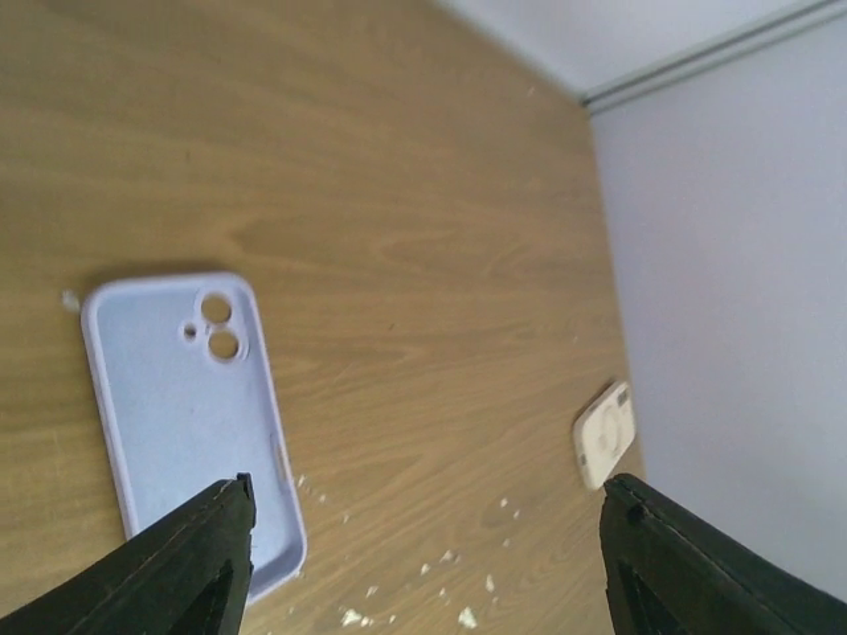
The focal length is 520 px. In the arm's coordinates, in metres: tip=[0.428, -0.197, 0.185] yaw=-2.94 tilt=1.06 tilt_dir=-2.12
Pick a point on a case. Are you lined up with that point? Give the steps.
Case: pixel (189, 416)
Going straight down, the gripper lands at: (92, 483)
Offset right in the image ~ 0.035 m
Offset up in the image ~ 0.028 m
Image right, in the arm's axes = (cos(yaw), sin(yaw)) = (cos(-2.94), sin(-2.94)) = (-0.980, -0.200)
Image up, in the arm's axes = (-sin(yaw), cos(yaw)) = (0.200, -0.980)
Move = offset right * image right + offset up * image up = 0.035 * (-0.980, -0.200) + 0.028 * (0.200, -0.980) = (-0.029, -0.034) m
New position = tip + move = (0.428, -0.197) + (-0.029, -0.034) = (0.399, -0.231) m
Length of the move = sqrt((-0.029)**2 + (-0.034)**2) = 0.045 m
Lined up (within 0.02 m)? 0.045 >= 0.02, so no
